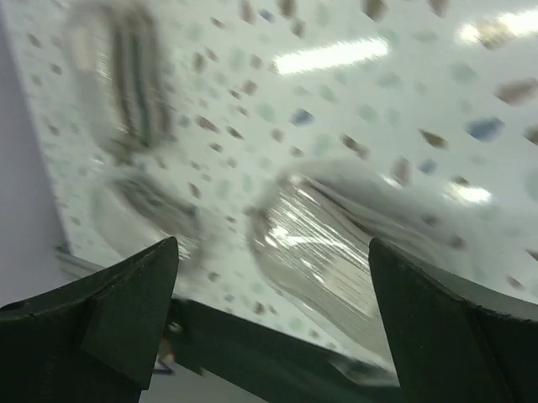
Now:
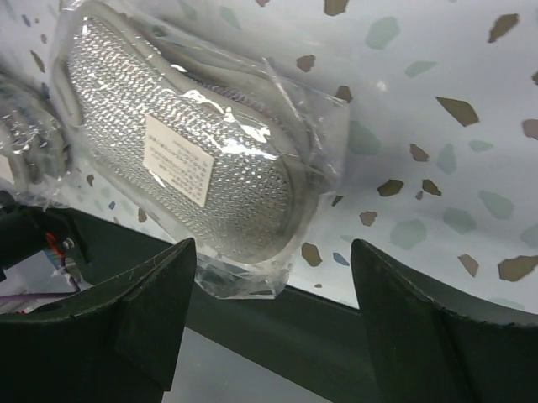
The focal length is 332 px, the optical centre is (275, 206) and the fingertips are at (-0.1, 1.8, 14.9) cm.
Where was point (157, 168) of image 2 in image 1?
[335, 289]
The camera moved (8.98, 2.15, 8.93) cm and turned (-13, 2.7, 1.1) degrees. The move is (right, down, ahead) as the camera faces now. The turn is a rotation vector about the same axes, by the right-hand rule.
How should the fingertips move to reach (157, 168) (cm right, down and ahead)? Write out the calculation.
Match in image 1: (335, 289)
Lens distortion: small
Without the rotation = (335, 289) rotated by (13, -2.7, -1.1) degrees = (318, 211)
Shift in x = 318 - 157 = 161 px
Pixels from centre = 318 - 275 = 43 px
Depth = (focal length * move right - pixels from centre * move ahead) / shift = (332 * 8.98 - 43 * 8.93) / 161 = (2981.36 - 383.99) / 161 = 2597.37 / 161 = 16.1 cm
Right of the camera = (x - centre x) * depth / focal length = (157 - 275) * 16.1 / 332 = -5.7 cm
Down from the camera = (y - centre y) * depth / focal length = (168 - 206) * 16.1 / 332 = -1.8 cm
From the fingertips = (right, down, depth) - fingertips = (-5.7, -1.8, 16.1) - (-0.1, 1.8, 14.9) = (-5.6, -3.6, 1.2) cm
Between the fingers? no
